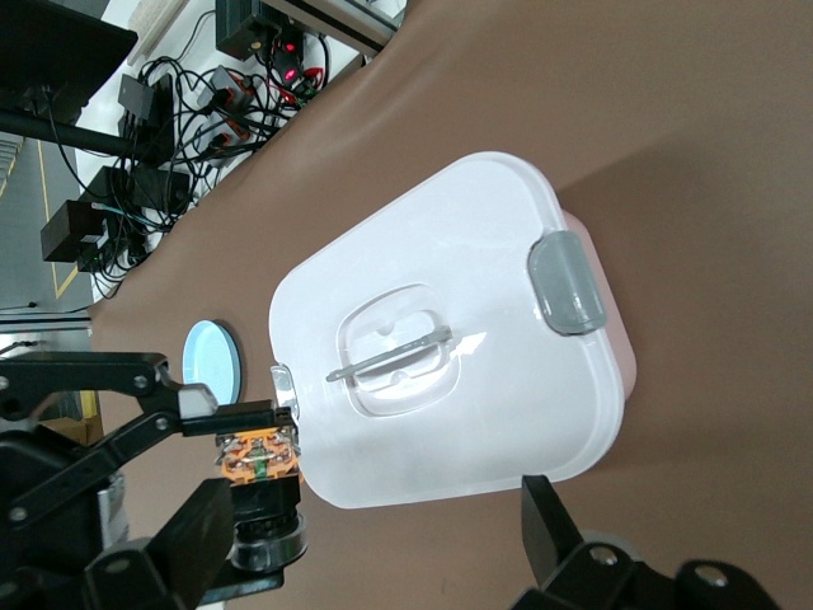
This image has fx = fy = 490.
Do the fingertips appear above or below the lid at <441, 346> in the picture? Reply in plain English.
In the picture, the fingertips are below the lid at <441, 346>.
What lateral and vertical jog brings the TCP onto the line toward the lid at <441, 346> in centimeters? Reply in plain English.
Correction is 3.7 cm right and 0.5 cm up.
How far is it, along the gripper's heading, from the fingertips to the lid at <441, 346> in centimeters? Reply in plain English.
21.4 cm ahead.
